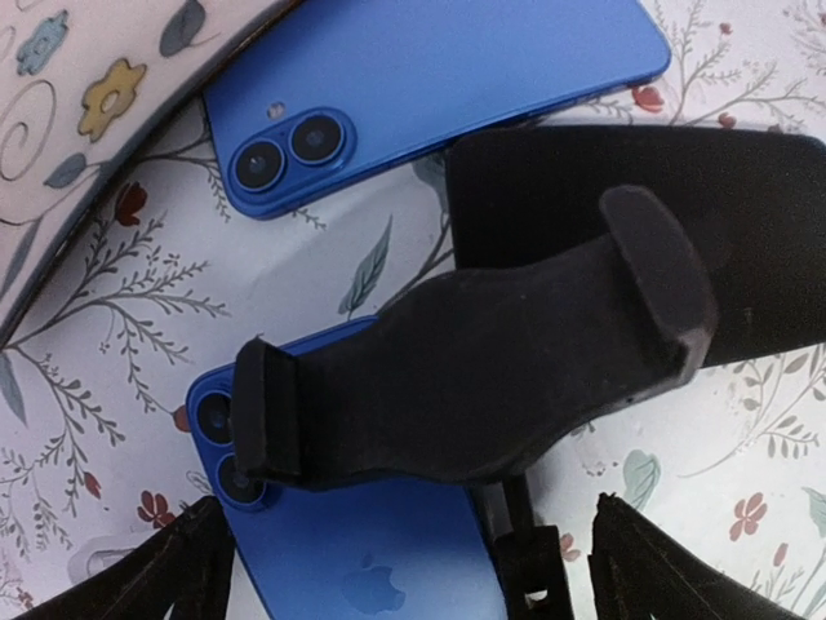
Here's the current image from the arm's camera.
Is the blue phone at (356, 87) positioned less than 3.5 in from the arm's fingertips? Answer: No.
